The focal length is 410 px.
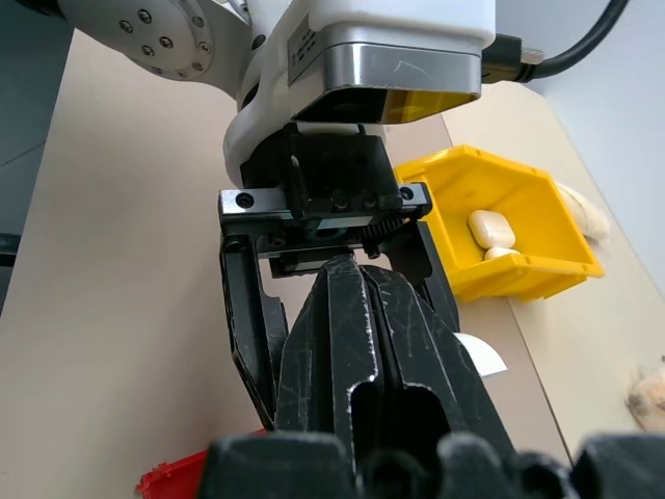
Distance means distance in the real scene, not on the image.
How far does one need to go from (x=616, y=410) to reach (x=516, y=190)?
0.231 metres

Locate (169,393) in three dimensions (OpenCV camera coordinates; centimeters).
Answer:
(-7.9, 7.3, 20.5)

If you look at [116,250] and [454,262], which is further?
[454,262]

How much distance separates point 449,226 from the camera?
0.403 metres

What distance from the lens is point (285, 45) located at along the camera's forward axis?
0.110 metres

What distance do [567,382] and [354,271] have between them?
0.385 meters

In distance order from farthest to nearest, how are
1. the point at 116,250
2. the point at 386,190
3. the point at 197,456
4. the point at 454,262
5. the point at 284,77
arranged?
the point at 454,262
the point at 116,250
the point at 197,456
the point at 386,190
the point at 284,77

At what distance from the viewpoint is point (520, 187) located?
40.6cm

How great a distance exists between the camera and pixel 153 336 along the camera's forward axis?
21.5 centimetres

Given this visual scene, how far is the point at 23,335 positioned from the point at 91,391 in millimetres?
40

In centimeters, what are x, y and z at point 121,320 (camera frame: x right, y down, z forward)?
(-10.6, 3.8, 21.0)

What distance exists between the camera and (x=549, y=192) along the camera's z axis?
0.393m

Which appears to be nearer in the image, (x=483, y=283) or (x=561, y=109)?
(x=483, y=283)

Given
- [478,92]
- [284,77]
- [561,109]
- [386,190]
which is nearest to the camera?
[478,92]

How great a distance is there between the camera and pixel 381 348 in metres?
0.065

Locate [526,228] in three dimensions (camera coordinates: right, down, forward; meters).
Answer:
(0.195, -0.019, 0.404)

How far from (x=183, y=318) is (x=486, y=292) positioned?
24.4 cm

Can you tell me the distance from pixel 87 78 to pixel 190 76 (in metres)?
0.139

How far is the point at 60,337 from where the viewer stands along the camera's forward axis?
192 mm

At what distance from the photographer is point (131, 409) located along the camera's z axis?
19.2 cm

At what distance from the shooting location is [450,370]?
0.062 metres

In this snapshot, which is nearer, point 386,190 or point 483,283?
point 386,190

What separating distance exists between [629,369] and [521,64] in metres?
0.455
